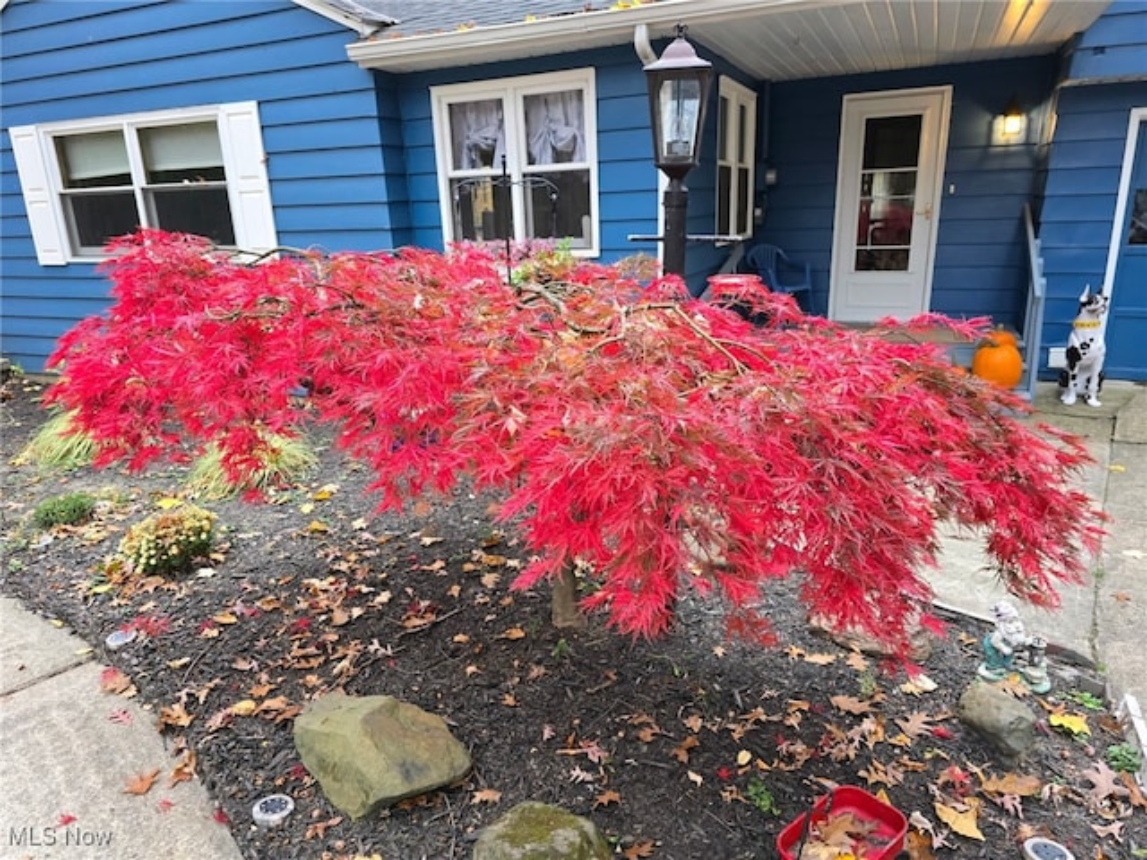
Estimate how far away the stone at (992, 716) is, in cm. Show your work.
Edge pixels: (965, 688), (1033, 747)
Physical span ≈ 27.4 cm
Span in pixels = √((1033 − 965)² + (747 − 688)²) = 90 px
Focal length ≈ 750 px
Distance from the camera = focal length × physical span ÷ span in pixels = 750 × 27.4 ÷ 90 = 228.3 cm
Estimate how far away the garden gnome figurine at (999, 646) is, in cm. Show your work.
Edge pixels: (1011, 603), (986, 680)
Physical span ≈ 27.8 cm
Span in pixels = √((1011 − 986)² + (680 − 603)²) = 81 px
Distance from the camera = focal length × physical span ÷ span in pixels = 750 × 27.8 ÷ 81 = 257.4 cm
